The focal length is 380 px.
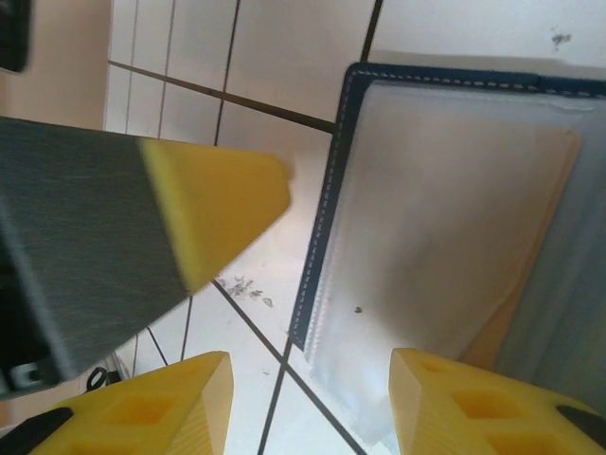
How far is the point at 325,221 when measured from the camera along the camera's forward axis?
0.433ft

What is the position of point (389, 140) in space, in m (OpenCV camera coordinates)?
(0.024, -0.025, 0.105)

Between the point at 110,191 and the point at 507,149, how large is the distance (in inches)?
3.41

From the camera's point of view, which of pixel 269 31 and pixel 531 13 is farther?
pixel 269 31

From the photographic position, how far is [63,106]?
17.88 inches

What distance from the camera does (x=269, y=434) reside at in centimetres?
17.3

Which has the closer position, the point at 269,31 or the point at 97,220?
the point at 97,220

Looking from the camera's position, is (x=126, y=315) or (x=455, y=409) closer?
(x=455, y=409)

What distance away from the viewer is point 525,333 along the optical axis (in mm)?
78

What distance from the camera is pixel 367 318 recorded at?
0.111 metres

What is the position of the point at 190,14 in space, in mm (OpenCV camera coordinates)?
(-71, -138, 236)

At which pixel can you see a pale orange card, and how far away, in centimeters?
(491,337), 8.3 centimeters

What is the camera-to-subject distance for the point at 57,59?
1.424ft

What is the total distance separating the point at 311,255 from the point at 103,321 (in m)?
0.079

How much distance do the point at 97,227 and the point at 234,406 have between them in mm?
152

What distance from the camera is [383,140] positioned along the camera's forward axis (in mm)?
106

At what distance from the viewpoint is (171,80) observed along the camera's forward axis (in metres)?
0.264

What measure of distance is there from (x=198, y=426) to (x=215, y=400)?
11 mm
